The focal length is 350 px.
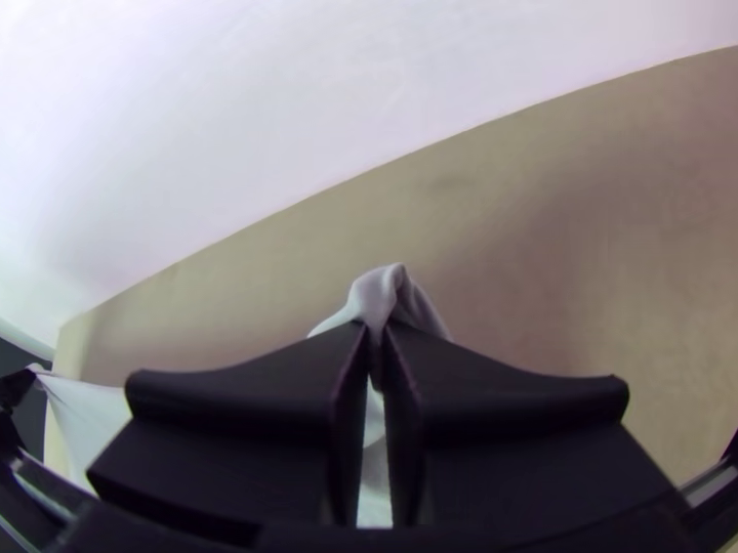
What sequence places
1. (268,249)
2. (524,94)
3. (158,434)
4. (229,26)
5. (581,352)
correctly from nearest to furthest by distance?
(158,434) → (581,352) → (229,26) → (524,94) → (268,249)

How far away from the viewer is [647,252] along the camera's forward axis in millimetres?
126

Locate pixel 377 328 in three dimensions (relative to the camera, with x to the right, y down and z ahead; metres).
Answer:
(0.002, 0.015, 0.101)

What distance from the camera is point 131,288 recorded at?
0.387 meters

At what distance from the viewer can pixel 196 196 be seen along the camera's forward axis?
0.941 feet

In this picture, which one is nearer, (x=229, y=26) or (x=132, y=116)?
(x=229, y=26)

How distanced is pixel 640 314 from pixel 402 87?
0.198m

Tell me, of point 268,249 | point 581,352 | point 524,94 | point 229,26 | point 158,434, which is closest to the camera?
point 158,434

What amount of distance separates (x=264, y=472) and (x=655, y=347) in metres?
0.153

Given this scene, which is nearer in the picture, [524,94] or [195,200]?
[524,94]

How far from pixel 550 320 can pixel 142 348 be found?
1.199ft

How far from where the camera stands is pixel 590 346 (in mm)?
128

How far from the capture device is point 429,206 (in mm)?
203

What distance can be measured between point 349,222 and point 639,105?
208 millimetres

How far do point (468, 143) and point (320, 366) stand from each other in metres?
0.189

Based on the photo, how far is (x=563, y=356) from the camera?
5.25 inches

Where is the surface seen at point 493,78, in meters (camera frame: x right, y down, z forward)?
(0.086, -0.134, 0.203)

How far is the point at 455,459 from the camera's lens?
0.038 meters

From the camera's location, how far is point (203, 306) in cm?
27.8

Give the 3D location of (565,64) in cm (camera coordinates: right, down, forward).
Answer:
(14.0, -14.7, 18.7)

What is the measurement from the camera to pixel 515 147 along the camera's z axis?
187 millimetres

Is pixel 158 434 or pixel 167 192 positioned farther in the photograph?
pixel 167 192

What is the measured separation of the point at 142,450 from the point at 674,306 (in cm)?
17.9
